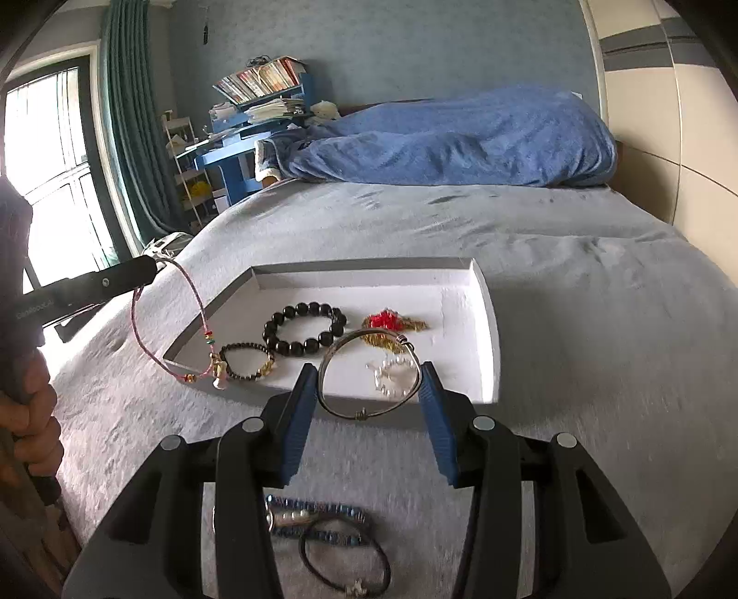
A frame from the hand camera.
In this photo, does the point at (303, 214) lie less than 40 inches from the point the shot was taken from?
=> yes
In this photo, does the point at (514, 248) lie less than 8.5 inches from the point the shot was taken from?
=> no
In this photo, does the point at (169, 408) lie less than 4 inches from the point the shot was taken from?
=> no
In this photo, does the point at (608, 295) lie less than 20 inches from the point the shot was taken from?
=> yes
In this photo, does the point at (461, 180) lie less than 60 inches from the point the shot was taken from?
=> yes
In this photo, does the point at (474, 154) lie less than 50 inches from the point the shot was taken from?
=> yes
